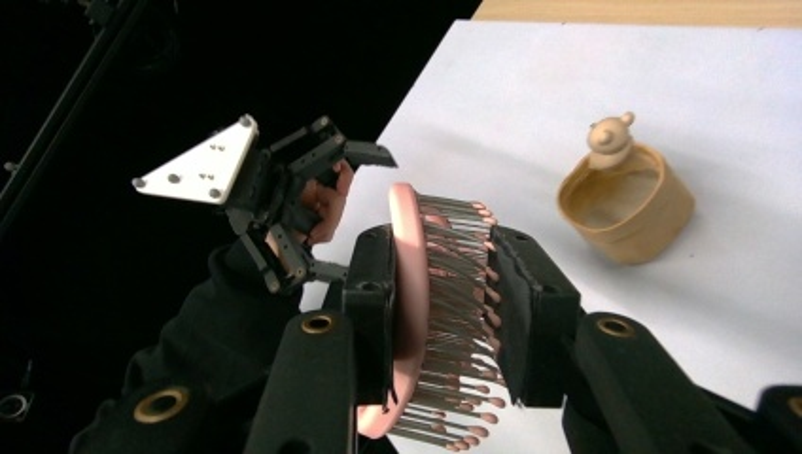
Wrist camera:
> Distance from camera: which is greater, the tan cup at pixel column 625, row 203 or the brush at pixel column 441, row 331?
The tan cup.
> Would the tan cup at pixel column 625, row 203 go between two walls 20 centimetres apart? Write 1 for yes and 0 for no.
1
